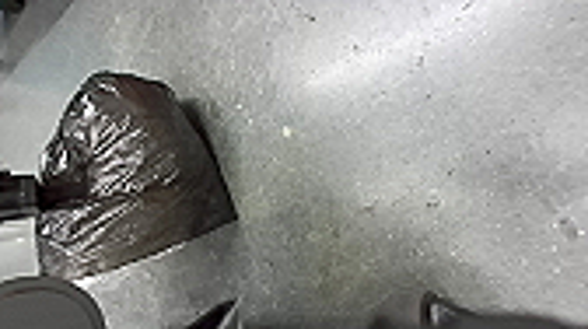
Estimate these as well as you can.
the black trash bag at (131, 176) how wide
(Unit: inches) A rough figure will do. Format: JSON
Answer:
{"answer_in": 10}
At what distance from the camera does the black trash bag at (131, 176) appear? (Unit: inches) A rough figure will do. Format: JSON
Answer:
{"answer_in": 18}
